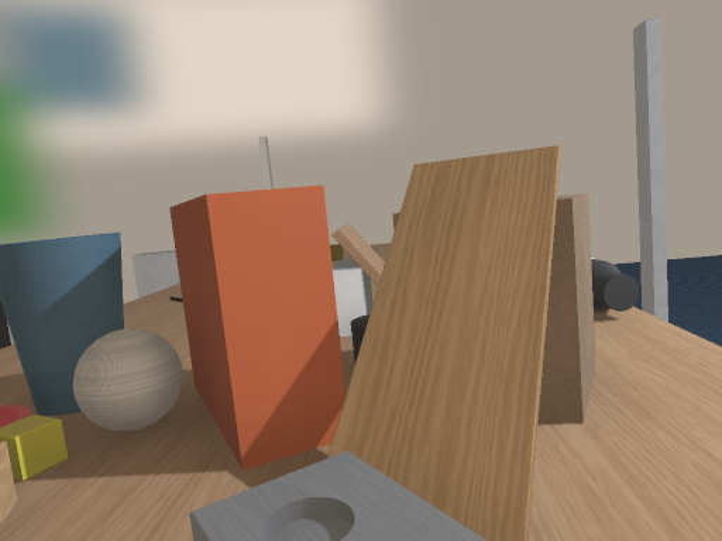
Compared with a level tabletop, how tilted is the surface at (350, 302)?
90 degrees
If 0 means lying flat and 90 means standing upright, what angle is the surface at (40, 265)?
84 degrees
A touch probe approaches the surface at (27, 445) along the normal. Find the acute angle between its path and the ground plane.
0 degrees
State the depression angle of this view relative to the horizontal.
7 degrees
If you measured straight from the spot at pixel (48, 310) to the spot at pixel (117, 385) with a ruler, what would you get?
8.7 cm
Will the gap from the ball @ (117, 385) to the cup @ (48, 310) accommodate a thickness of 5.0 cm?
Nope
